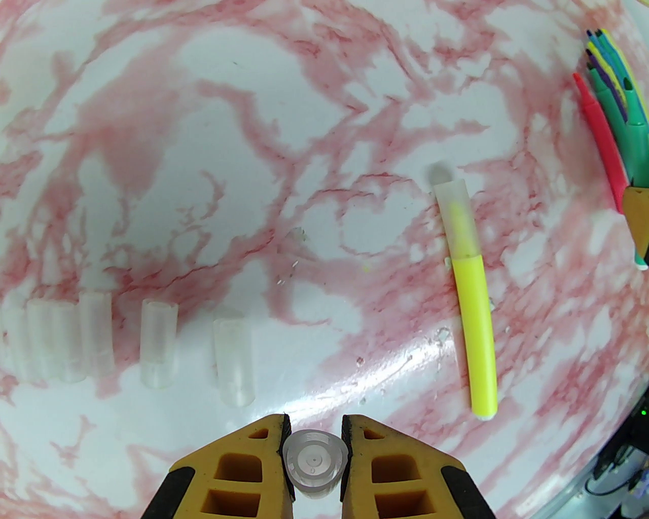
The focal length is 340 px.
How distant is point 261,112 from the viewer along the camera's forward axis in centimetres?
13.2

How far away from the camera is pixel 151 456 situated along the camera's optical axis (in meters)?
0.137

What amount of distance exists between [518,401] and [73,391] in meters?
0.259

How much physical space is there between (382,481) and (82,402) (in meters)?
0.145

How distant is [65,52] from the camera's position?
0.107 metres

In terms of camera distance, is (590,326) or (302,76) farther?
(590,326)

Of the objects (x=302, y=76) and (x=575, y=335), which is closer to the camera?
(x=302, y=76)

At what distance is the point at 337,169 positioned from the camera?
0.141m

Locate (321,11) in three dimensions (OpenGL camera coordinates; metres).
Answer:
(0.003, 0.120, -0.131)

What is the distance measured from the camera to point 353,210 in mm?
144

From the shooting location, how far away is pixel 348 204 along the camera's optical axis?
0.143 metres

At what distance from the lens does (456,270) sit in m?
0.152

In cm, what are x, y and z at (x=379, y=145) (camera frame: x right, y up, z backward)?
(2.8, 5.1, -14.3)

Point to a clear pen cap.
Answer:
(314, 464)

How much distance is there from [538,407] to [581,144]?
19.0 centimetres

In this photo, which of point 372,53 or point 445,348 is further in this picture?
point 445,348

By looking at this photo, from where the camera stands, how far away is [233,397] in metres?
0.143
